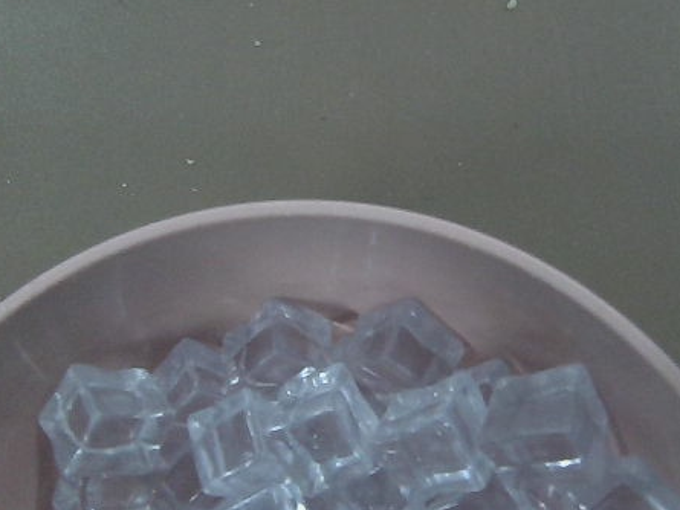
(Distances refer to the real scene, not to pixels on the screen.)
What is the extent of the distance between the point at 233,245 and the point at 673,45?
6.96 inches

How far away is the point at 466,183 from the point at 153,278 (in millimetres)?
120

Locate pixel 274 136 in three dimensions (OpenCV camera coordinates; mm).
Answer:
(-23, -42, 257)

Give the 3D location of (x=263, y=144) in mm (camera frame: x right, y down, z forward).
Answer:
(-27, -39, 257)

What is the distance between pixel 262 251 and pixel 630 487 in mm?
102

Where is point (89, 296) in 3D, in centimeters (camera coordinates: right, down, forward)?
(-5.5, 0.9, 16.2)

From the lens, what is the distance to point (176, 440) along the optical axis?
0.606 ft

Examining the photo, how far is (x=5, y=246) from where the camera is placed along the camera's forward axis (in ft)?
0.865

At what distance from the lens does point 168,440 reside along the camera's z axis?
0.185 meters

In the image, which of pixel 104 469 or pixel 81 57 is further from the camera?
pixel 81 57

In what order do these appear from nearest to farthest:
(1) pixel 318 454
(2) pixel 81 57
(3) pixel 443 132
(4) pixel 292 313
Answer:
(1) pixel 318 454
(4) pixel 292 313
(3) pixel 443 132
(2) pixel 81 57

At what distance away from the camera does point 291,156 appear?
25.5 centimetres

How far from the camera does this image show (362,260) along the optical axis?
6.64 inches

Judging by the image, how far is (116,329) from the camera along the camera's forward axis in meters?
0.178

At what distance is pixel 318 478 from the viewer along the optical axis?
17.1 cm

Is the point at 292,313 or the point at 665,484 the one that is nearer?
the point at 665,484

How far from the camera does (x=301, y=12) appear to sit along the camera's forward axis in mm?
264

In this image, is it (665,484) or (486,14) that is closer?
(665,484)

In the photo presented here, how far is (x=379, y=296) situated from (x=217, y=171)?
0.098 meters

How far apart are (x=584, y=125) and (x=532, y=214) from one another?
3.6 cm

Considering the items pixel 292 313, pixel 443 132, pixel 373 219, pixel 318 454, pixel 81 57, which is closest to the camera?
pixel 373 219

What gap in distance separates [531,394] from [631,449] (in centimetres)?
2.6

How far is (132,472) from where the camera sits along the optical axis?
0.611 feet
